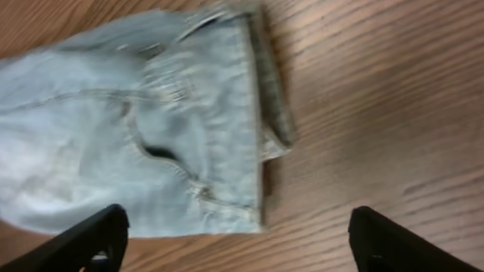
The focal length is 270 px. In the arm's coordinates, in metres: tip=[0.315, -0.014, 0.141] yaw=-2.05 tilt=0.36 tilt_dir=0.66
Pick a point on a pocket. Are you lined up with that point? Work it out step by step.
Pocket: pixel (182, 121)
Where the gripper would land: (295, 114)
Offset right in the picture ≈ -0.100 m
Offset up in the picture ≈ -0.010 m
Picture right, in the arm's axes = (cos(yaw), sin(yaw)) = (cos(-2.05), sin(-2.05)) = (-0.461, -0.887)
Picture up, in the arm's axes = (-sin(yaw), cos(yaw)) = (0.887, -0.461)
Move = offset right × picture right + offset up × picture up = -0.100 × (-0.461, -0.887) + (-0.010) × (0.887, -0.461) = (0.037, 0.093) m
New position = tip + move = (0.315, -0.014) + (0.037, 0.093) = (0.352, 0.079) m
Distance to move = √(0.037² + 0.093²) = 0.100 m
Lined up (within 0.02 m)? 0.100 ≥ 0.02, so no
